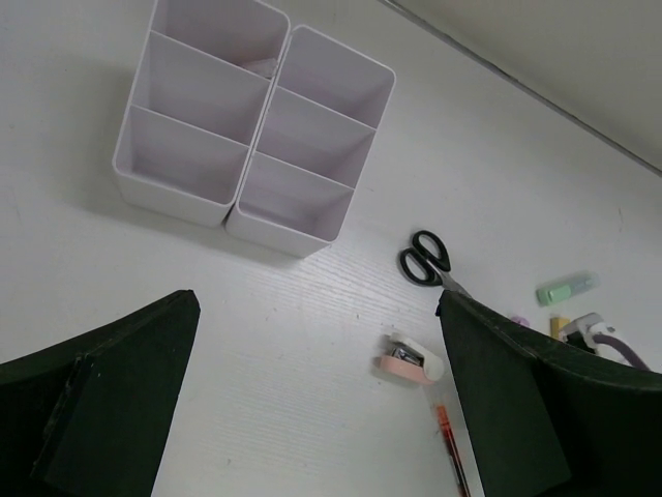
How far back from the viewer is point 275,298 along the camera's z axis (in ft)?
1.315

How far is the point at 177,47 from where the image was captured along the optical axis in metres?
0.300

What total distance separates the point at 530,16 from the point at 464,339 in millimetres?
594

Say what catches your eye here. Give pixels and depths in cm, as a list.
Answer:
- pink-white block [409, 358]: 42.1 cm
- green highlighter [568, 289]: 54.5 cm
- black-handled scissors [426, 260]: 47.3 cm

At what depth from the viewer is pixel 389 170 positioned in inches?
19.23

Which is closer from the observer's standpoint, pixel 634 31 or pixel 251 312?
pixel 251 312

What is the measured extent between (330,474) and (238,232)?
24.7 cm

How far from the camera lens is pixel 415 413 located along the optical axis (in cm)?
43.2

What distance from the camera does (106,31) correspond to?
392 millimetres

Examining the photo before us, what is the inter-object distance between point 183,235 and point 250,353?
12.8 centimetres

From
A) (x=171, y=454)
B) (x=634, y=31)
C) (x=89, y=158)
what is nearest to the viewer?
(x=171, y=454)

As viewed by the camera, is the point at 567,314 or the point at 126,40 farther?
the point at 567,314

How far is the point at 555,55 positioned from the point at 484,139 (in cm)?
17.7

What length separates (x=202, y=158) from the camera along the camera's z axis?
1.142 feet

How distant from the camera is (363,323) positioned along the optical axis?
0.432m

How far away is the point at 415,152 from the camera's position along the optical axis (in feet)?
1.675

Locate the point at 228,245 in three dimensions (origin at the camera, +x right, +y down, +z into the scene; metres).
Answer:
(-0.103, -0.008, 0.394)

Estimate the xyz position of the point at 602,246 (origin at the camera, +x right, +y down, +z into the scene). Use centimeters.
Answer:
(41.3, -1.1, 61.7)
